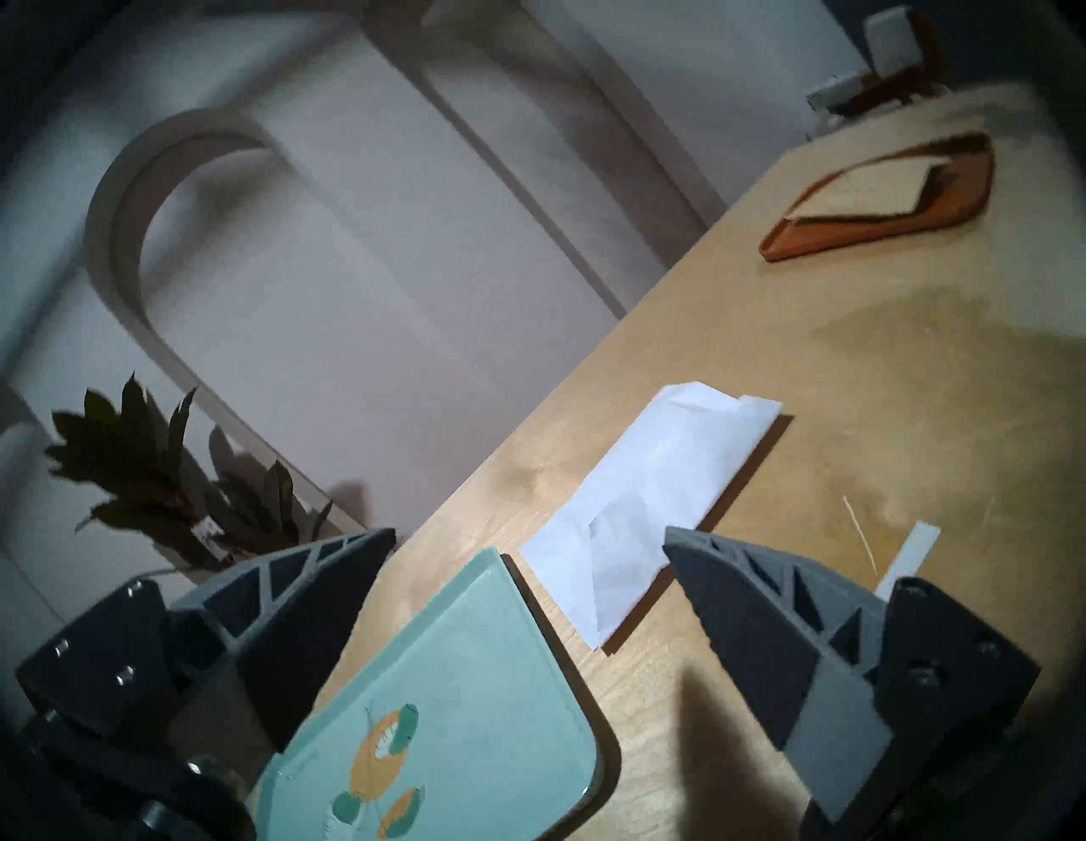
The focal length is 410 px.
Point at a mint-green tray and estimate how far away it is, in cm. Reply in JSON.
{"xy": [488, 751], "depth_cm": 21.1}
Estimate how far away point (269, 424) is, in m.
1.455
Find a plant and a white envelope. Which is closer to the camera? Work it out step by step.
Plant: at (254, 530), depth ≈ 118.9 cm
White envelope: at (597, 556), depth ≈ 22.3 cm
Compare the depths: 22.3 < 118.9
Closer: white envelope
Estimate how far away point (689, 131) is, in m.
1.713
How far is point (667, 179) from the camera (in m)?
1.921
